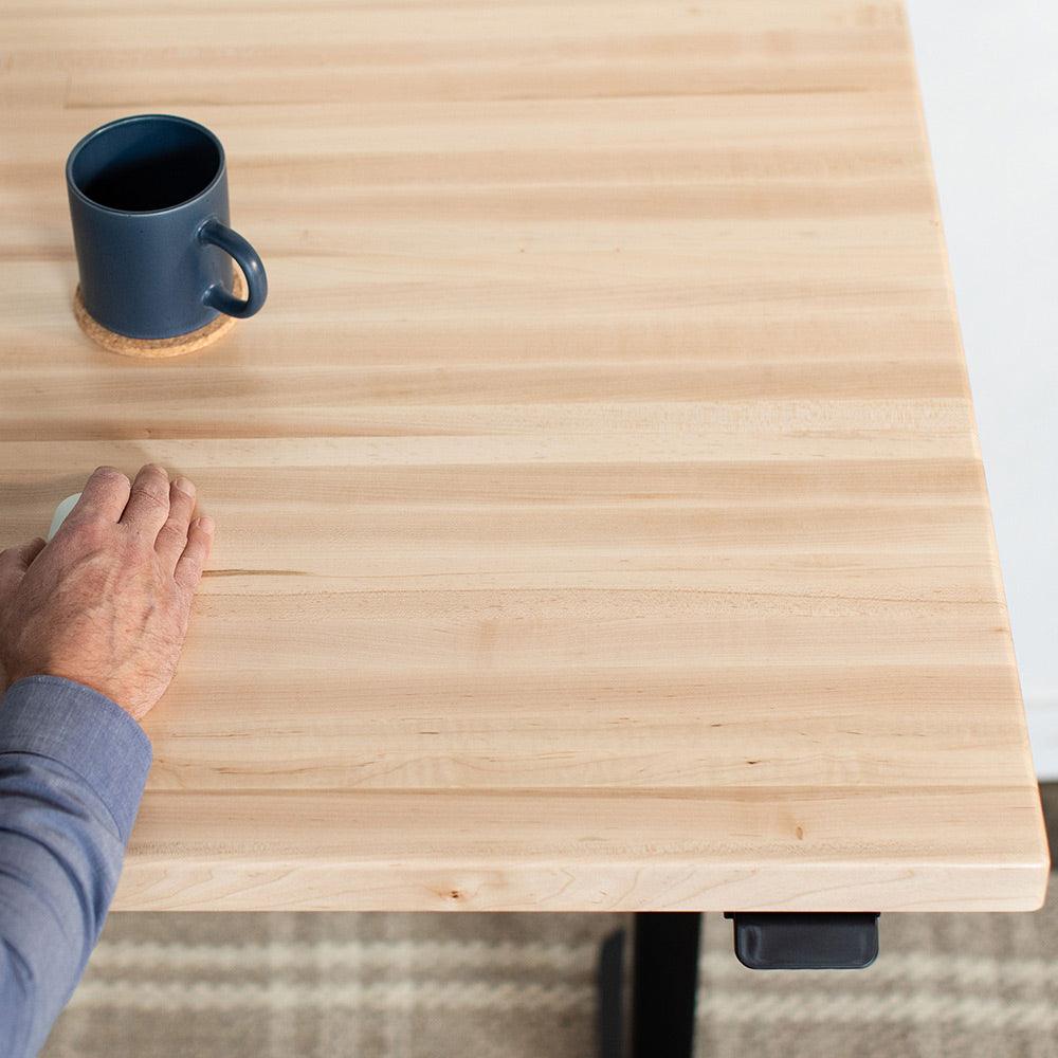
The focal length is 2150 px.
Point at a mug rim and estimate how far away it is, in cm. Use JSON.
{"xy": [138, 121], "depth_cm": 115.9}
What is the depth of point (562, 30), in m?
1.35
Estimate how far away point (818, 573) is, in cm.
110.4
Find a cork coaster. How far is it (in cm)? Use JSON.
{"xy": [158, 343], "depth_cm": 118.9}
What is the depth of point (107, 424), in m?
1.16
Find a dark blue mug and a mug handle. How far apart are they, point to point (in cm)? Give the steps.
Dark blue mug: pixel (158, 229), depth ≈ 112.1 cm
Mug handle: pixel (243, 261), depth ≈ 113.7 cm
Gap in the image plane ≈ 4.5 cm
Depth gap = 113.7 - 112.1 = 1.6 cm
Distance = sqrt(gap in the image plane^2 + depth gap^2) = sqrt(4.5^2 + 1.6^2) = 4.8 cm
